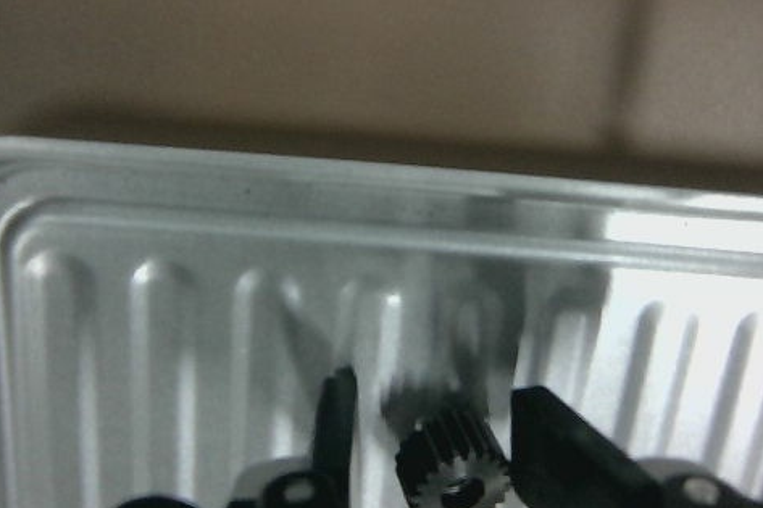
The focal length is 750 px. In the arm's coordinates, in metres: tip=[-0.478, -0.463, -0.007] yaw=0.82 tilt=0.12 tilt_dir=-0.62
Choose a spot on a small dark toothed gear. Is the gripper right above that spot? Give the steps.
Small dark toothed gear: at (452, 466)
Where the gripper would land: (437, 423)
Error right in the image ≈ -0.002 m
Error up in the image ≈ 0.015 m (as if seen from straight overhead; perspective puts the point's pixel below the landing spot)
Image right, in the arm's axes = (cos(yaw), sin(yaw)) = (cos(0.82), sin(0.82)) = (0.682, 0.731)
Image up, in the arm's axes = (-sin(yaw), cos(yaw)) = (-0.731, 0.682)
Move = error right × image right + error up × image up = -0.002 × (0.682, 0.731) + 0.015 × (-0.731, 0.682) = (-0.012, 0.009) m
Target = tip + move = (-0.478, -0.463) + (-0.012, 0.009) = (-0.490, -0.454) m
Distance to move = √((-0.012)² + 0.009²) = 0.015 m
Lined up (within 0.02 m)? 0.015 < 0.02, so yes
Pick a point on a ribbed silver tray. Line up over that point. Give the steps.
Ribbed silver tray: at (108, 323)
Where the gripper would land: (437, 423)
Error right in the image ≈ -0.064 m
Error up in the image ≈ 0.031 m
Image right, in the arm's axes = (cos(yaw), sin(yaw)) = (cos(0.82), sin(0.82)) = (0.682, 0.731)
Image up, in the arm's axes = (-sin(yaw), cos(yaw)) = (-0.731, 0.682)
Move = error right × image right + error up × image up = -0.064 × (0.682, 0.731) + 0.031 × (-0.731, 0.682) = (-0.066, -0.026) m
Target = tip + move = (-0.478, -0.463) + (-0.066, -0.026) = (-0.544, -0.489) m
Distance to move = √((-0.066)² + (-0.026)²) = 0.071 m
Lined up already (within 0.02 m)? 0.071 ≥ 0.02, so no
